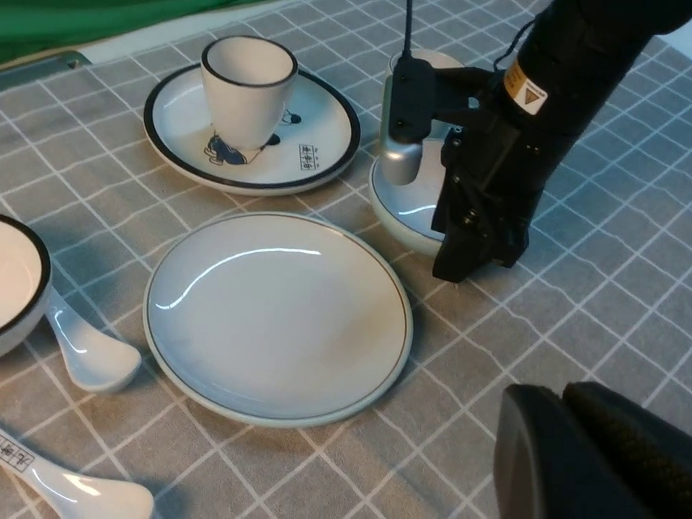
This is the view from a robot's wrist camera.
Which one's nearer, the plate at x=277, y=308 or the cup at x=249, y=63?

That's the plate.

The cup at x=249, y=63 less wide than 3.1 centimeters? True or false?

False

In this image, is the plate at x=277, y=308 narrower than 30 centimeters? True or false?

True

Looking at this photo, what's the depth of the spoon at x=101, y=359, in centimetres? A rough figure will do.

Roughly 40 centimeters.

